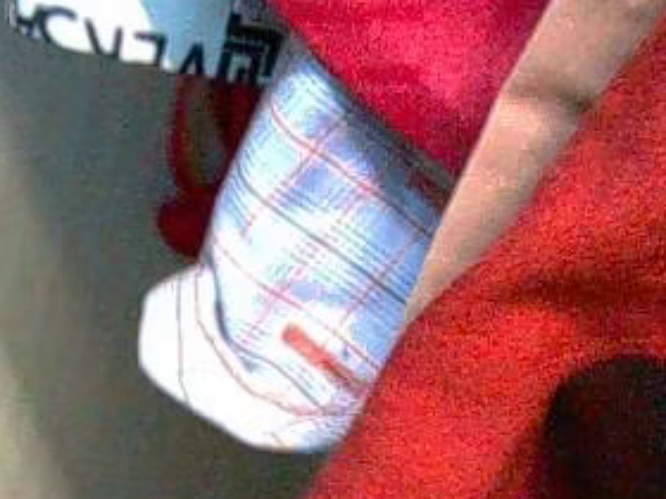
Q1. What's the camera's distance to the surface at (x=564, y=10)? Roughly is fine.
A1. 101 millimeters

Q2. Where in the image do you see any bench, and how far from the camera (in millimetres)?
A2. I can't spot any bench.

